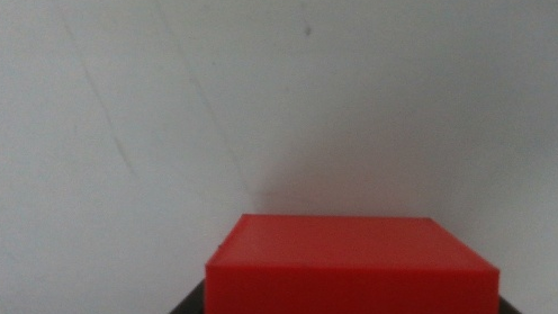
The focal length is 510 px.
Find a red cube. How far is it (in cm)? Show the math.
Pixel: (352, 299)
Edge pixels: (205, 302), (497, 302)
Span in pixels = 497 - 205 = 292 px
Physical span ~ 5.1 cm
Distance = focal length * physical span / span in pixels = 510 * 5.1 / 292 = 8.9 cm
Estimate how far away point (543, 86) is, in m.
0.137
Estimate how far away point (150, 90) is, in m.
0.132
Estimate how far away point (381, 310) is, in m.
0.085
